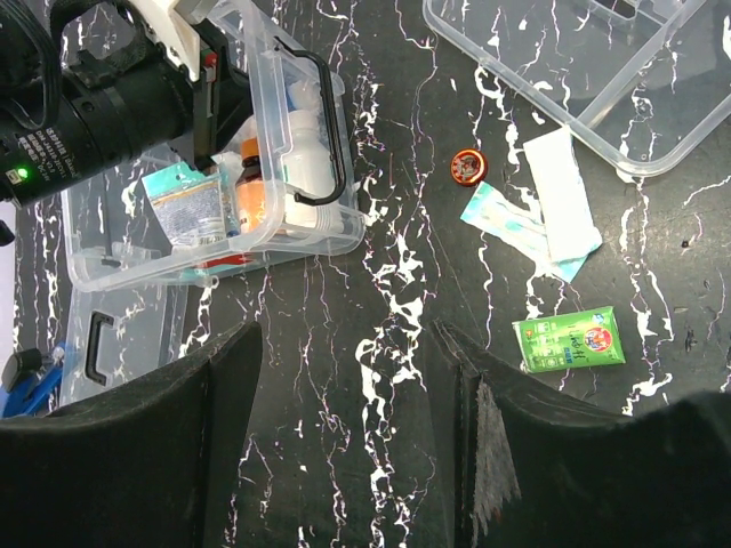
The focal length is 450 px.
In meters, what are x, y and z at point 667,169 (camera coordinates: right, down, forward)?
(0.181, -0.065, 0.267)

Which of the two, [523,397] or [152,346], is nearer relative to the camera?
[523,397]

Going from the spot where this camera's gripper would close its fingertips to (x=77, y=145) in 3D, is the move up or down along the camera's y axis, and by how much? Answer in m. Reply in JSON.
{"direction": "up", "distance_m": 0.089}

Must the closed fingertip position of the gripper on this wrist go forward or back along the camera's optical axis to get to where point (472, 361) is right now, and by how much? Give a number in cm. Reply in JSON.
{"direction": "back", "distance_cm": 4.6}

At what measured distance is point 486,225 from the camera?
318mm

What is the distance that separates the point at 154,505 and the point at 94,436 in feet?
0.08

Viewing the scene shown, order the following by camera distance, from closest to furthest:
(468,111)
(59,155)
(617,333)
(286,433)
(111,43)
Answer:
(59,155) → (617,333) → (468,111) → (286,433) → (111,43)

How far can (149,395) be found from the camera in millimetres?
81

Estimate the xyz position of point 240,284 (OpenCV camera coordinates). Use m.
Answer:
(-0.121, 0.006, 0.431)

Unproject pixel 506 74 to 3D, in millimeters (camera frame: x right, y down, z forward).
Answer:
(99, -143, 315)

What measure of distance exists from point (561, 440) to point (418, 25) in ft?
1.21

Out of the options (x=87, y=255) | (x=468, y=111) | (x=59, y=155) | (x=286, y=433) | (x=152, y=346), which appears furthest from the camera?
(x=152, y=346)

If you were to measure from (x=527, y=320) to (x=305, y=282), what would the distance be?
187 mm

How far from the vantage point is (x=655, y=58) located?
0.898ft

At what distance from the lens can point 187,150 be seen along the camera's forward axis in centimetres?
30.7

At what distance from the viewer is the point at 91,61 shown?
0.25 m

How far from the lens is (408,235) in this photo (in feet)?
1.15

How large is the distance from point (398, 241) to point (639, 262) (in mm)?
165

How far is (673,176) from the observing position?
0.27 m

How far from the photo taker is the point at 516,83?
1.021ft

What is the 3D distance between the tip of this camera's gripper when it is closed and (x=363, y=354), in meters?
0.22

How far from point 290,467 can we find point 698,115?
39.9 centimetres

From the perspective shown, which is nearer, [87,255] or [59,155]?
[59,155]

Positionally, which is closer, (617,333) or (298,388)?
(617,333)

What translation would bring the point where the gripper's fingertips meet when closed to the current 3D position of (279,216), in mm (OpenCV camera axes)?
(-43, -53, 113)

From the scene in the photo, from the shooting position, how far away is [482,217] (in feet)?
1.05

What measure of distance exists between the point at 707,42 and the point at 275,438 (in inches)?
16.82
